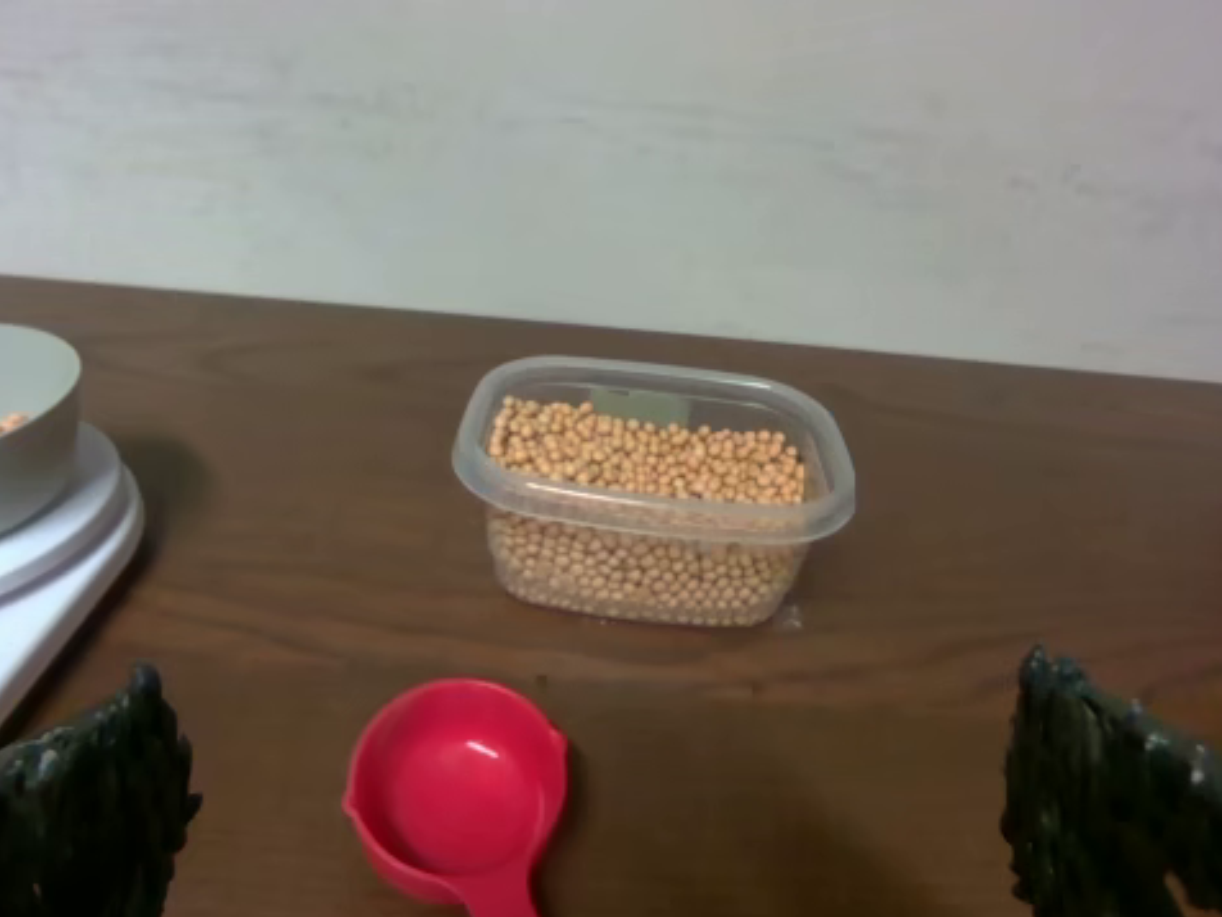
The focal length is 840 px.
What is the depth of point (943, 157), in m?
0.558
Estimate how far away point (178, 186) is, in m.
0.569
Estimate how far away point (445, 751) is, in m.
0.268
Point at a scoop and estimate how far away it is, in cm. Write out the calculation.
Pixel: (453, 797)
Endpoints: (351, 774), (554, 818)
Apparent span = √((554 - 351)² + (818 - 774)²) = 208 px
Real span ≈ 6.2 cm
Depth = focal length · real span / apparent span = 840 · 6.2 / 208 = 25.0 cm
